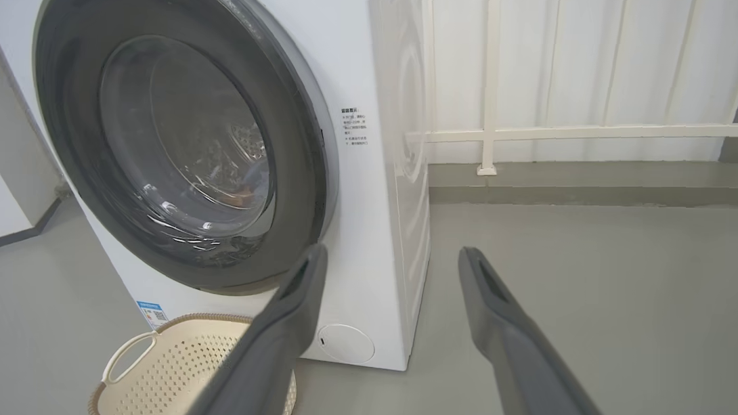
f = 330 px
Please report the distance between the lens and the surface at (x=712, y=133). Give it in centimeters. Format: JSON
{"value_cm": 94.1}

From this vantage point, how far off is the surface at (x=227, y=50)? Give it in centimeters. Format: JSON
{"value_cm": 36.5}

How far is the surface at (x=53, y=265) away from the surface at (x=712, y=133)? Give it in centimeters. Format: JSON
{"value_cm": 211.3}

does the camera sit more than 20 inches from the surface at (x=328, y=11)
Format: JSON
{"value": false}

